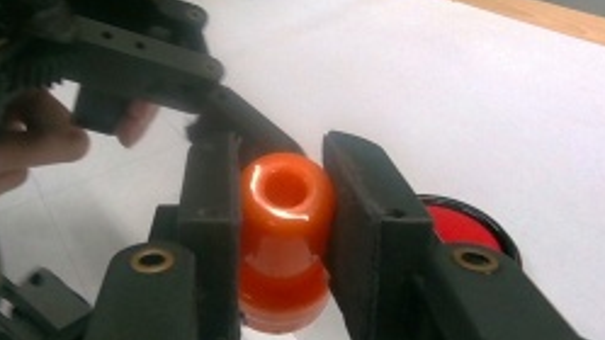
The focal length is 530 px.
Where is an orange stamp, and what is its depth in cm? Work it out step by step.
Location: (283, 278)
Edges: (284, 332), (288, 154)
Span in the image = sqrt((288 - 284)^2 + (332 - 154)^2) = 178 px
Real span ≈ 3.2 cm
Depth = focal length * real span / span in the image = 530 * 3.2 / 178 = 9.5 cm
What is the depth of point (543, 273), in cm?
22.2
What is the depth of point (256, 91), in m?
0.377
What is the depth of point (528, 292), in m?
0.061
